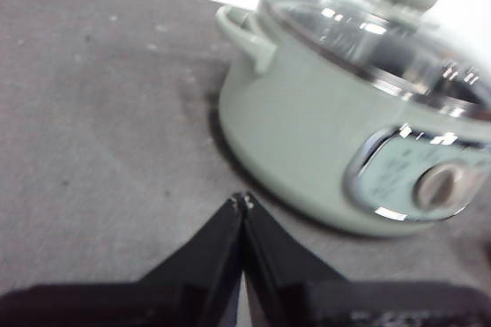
Still short of the pot @ (360, 111) after the jaws advance 9 cm straight ahead? Write 1 for yes and 0 for no. 1
Relative to the TCP, is the pot @ (360, 111) off to the right? Write 1 for yes and 0 for no. 1
